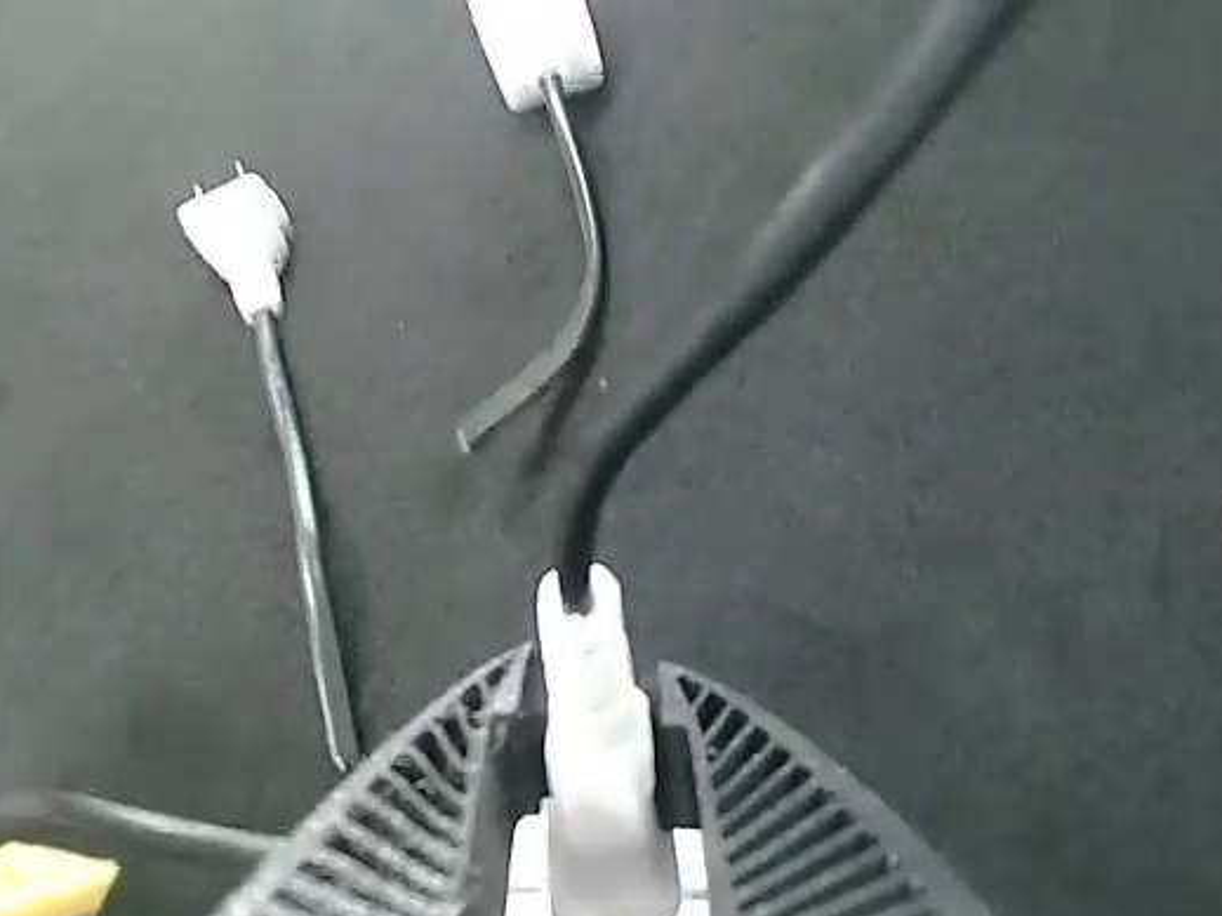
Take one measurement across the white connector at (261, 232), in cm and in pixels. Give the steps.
True span ≈ 2.3 cm
Endpoints: (213, 267), (288, 214)
Span in pixels = √((288 − 213)² + (267 − 214)²) = 92 px
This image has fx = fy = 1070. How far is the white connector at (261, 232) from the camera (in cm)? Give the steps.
Depth = focal length × true span / span in pixels = 1070 × 2.3 / 92 = 26.8 cm
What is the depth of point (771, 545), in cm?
18.6
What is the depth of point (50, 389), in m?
0.266
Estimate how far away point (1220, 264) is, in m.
0.195
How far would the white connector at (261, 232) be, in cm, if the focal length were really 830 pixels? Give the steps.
Depth = focal length × true span / span in pixels = 830 × 2.3 / 92 = 20.7 cm
